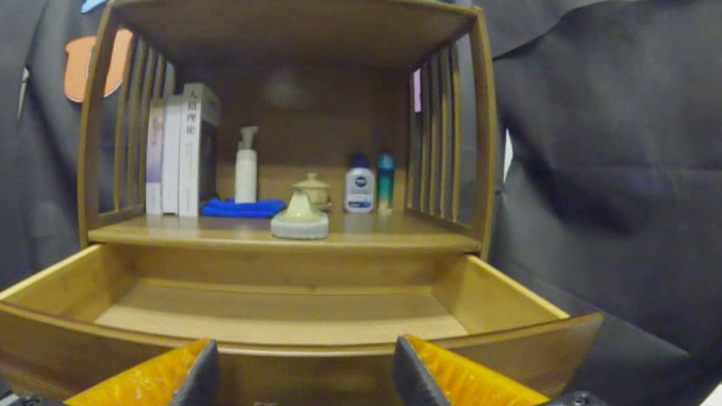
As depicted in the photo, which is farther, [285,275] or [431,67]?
[431,67]

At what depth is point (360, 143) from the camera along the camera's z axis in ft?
2.46

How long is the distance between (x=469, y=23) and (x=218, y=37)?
0.43 m

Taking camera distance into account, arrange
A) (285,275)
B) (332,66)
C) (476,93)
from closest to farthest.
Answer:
(476,93) < (285,275) < (332,66)

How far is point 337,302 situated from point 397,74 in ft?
1.94

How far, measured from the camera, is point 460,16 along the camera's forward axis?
434 millimetres

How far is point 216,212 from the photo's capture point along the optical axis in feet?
1.85

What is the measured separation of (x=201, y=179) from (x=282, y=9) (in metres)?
0.37

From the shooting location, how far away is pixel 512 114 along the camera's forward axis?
1.02m

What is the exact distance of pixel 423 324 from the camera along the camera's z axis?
1.396 ft

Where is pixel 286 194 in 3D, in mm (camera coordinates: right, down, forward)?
(-159, -21, 729)

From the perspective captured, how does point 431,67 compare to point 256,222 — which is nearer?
point 256,222

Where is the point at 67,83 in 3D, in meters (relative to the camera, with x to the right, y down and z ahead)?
(-0.984, -0.491, 0.776)

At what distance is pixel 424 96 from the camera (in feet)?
2.13

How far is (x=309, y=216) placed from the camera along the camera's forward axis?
0.44 m

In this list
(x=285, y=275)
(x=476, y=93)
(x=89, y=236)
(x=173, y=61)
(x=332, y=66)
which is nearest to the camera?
(x=89, y=236)

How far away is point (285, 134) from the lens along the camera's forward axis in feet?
2.36

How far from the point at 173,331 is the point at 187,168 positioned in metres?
0.33

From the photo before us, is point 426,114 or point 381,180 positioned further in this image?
point 381,180

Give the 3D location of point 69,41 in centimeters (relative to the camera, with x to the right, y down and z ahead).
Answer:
(-103.4, -71.2, 76.0)

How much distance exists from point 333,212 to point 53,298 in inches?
21.20

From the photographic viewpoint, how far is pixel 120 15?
34.3 cm

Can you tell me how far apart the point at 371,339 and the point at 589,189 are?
2.297ft
